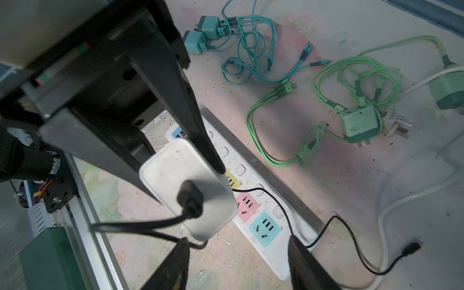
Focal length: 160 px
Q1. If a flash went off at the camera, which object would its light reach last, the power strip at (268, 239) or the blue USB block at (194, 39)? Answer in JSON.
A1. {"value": "the blue USB block"}

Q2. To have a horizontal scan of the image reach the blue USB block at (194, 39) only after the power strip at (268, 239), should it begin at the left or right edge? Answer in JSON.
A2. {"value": "right"}

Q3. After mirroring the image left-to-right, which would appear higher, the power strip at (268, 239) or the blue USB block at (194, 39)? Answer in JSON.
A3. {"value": "the blue USB block"}

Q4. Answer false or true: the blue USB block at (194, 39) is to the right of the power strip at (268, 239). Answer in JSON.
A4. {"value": "false"}

